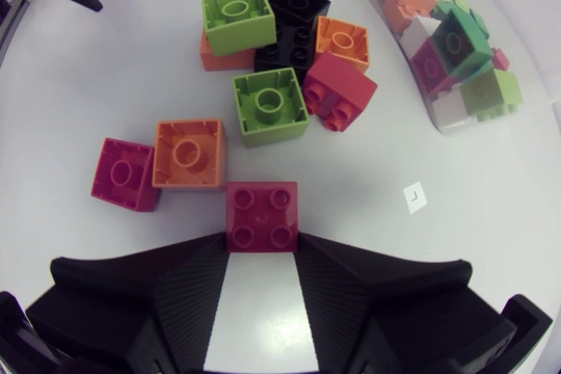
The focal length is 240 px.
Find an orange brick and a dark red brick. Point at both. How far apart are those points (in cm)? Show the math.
Orange brick: at (189, 155), depth ≈ 11.1 cm
Dark red brick: at (262, 212), depth ≈ 9.9 cm
Difference in the image plane ≈ 4.4 cm
Depth difference = 11.1 - 9.9 = 1.2 cm
Total distance = √(difference in the image plane² + depth difference²) = √(4.4² + 1.2²) = 4.6 cm
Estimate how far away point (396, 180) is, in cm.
12.5
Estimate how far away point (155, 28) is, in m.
0.141
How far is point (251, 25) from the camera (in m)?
0.090
